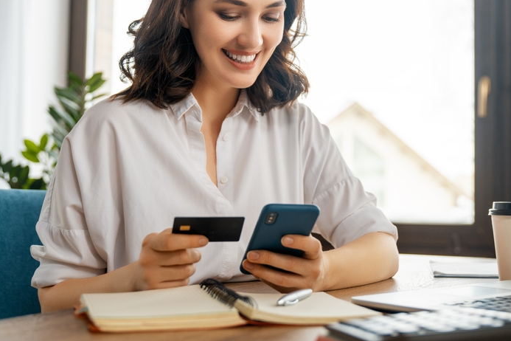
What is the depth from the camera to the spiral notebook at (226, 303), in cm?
79.2
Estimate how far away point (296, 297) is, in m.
0.858
